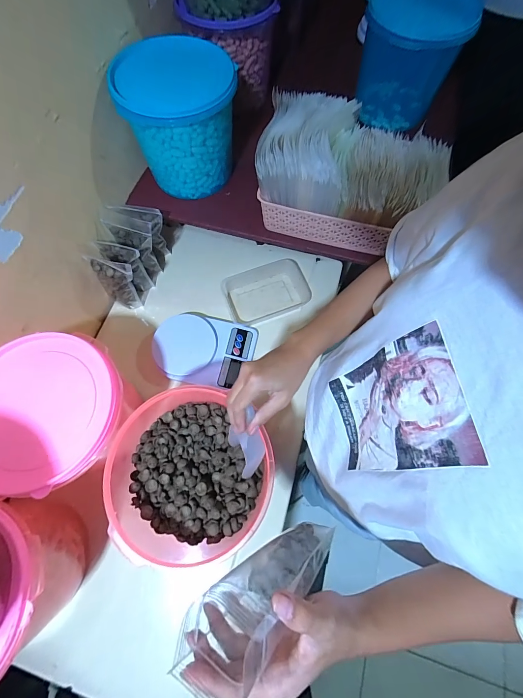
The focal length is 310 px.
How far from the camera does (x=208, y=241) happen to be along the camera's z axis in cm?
71.7

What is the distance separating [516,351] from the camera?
0.615 ft

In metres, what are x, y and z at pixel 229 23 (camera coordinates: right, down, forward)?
(-0.060, -0.607, 0.529)

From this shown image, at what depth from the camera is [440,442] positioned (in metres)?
0.216

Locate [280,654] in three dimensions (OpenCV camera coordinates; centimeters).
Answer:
(1.3, 21.8, 23.8)

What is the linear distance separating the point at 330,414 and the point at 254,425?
89mm

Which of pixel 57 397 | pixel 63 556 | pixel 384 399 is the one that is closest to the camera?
pixel 384 399

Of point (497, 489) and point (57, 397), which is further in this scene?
point (57, 397)

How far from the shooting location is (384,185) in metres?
0.514

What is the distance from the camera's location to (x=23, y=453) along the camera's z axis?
399 millimetres

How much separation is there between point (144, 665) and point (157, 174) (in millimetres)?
822

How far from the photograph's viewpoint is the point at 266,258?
71.0 centimetres

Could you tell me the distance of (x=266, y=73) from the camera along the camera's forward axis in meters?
0.656

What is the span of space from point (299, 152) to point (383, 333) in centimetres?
38.2

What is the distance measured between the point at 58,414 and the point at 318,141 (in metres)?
0.586

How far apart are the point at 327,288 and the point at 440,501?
0.507 meters

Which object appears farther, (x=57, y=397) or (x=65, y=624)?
(x=65, y=624)

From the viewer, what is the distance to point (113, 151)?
566 mm

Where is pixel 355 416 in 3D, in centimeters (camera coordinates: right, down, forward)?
(9.7, 6.8, 32.7)

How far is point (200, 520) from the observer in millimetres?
431

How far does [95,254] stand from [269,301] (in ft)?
1.170

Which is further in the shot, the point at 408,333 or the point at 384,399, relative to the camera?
the point at 384,399

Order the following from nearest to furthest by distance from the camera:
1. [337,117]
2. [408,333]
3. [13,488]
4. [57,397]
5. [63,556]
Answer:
[408,333]
[13,488]
[57,397]
[63,556]
[337,117]
